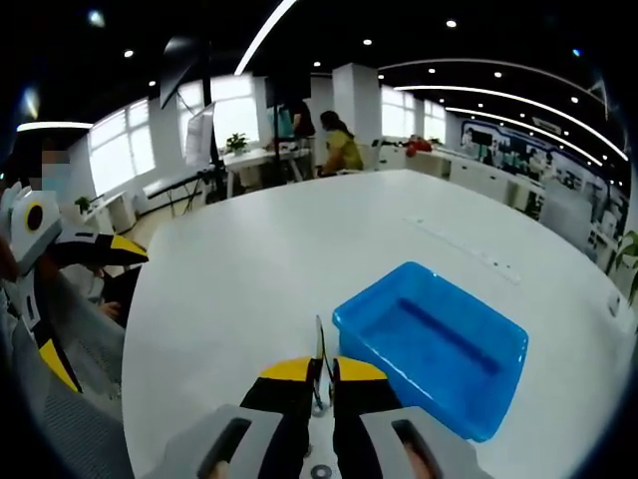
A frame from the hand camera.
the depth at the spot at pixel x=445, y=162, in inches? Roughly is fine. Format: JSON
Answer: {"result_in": 118}
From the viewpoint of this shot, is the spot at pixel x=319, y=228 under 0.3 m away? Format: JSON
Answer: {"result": false}
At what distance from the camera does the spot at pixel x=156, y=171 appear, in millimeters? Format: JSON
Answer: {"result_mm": 2922}
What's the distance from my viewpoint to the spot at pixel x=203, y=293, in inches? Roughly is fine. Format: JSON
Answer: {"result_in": 10}
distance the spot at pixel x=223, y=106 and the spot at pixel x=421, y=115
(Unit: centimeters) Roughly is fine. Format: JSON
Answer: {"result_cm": 524}
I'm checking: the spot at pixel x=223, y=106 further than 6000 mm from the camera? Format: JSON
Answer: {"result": false}
